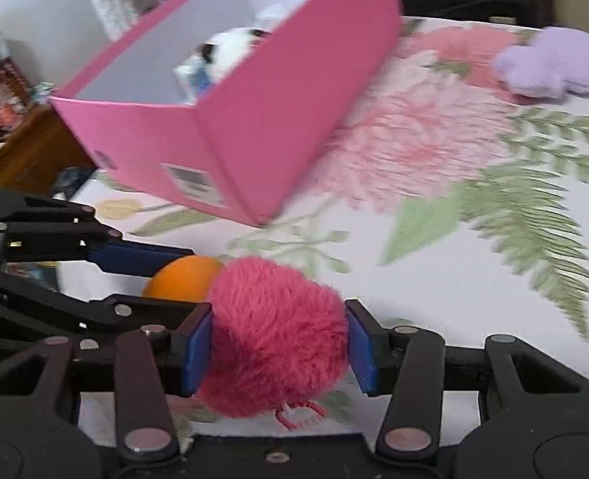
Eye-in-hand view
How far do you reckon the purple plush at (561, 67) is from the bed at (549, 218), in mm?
Estimated: 132 mm.
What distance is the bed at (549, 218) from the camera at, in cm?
About 24 cm from the camera.
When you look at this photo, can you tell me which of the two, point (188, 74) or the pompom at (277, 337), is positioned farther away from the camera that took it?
Point (188, 74) is the farther one.
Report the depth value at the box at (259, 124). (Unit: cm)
About 28 cm.
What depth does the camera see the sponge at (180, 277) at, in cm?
21 cm, roughly.
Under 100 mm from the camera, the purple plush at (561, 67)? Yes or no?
No
